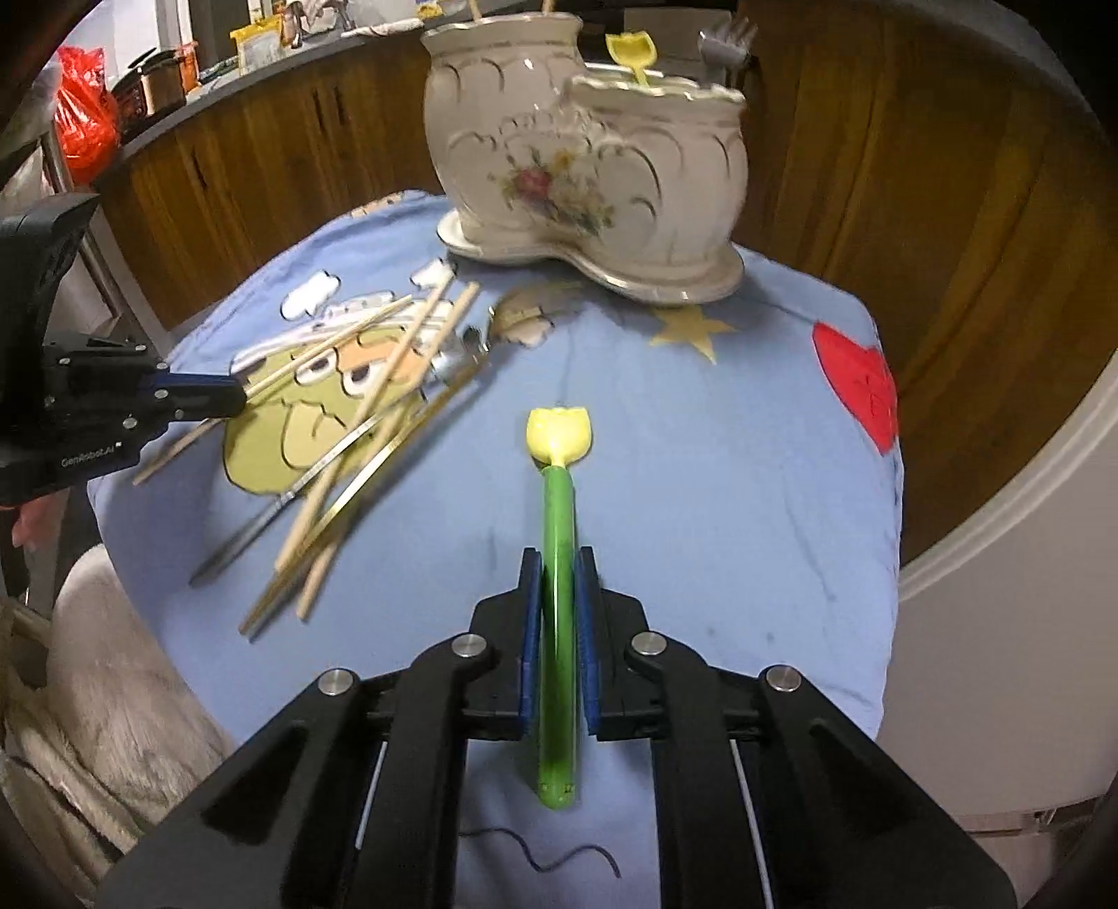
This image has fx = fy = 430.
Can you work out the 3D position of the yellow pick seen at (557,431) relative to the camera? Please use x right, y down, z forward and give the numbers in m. (0.001, -0.010, 0.160)
